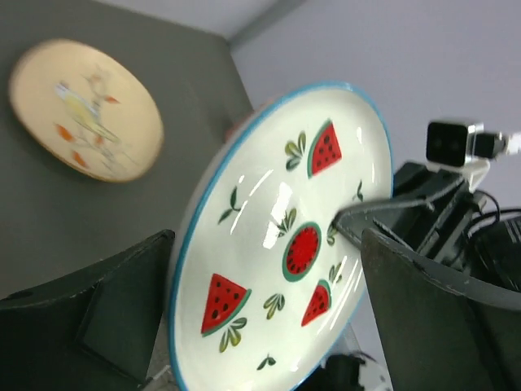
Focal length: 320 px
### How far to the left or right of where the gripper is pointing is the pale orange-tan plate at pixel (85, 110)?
Left: 253 mm.

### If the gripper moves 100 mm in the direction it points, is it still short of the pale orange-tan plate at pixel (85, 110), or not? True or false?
True.

